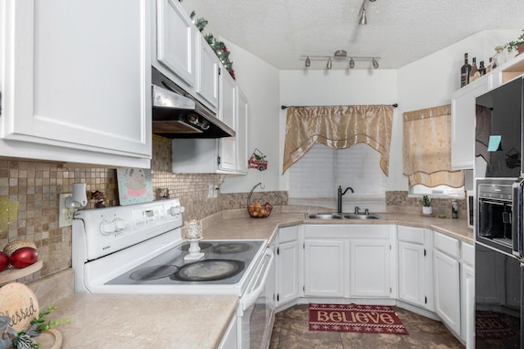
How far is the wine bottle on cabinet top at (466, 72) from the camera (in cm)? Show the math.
Edge pixels: (467, 52), (462, 87)
Real span ≈ 32.0 cm
Span in the image = √((467 − 462)² + (87 − 52)²) = 35 px
Focal length ≈ 280 px
Distance = focal length × real span ÷ span in the image = 280 × 32.0 ÷ 35 = 256.0 cm
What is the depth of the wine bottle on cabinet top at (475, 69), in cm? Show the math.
Edge pixels: (473, 57), (473, 80)
Real span ≈ 20.7 cm
Span in the image = 80 − 57 = 23 px
Distance = focal length × real span ÷ span in the image = 280 × 20.7 ÷ 23 = 252.0 cm
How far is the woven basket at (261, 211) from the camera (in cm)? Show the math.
Edge pixels: (247, 209), (272, 209)
Real span ≈ 26.2 cm
Span in the image = 272 − 247 = 25 px
Distance = focal length × real span ÷ span in the image = 280 × 26.2 ÷ 25 = 293.4 cm
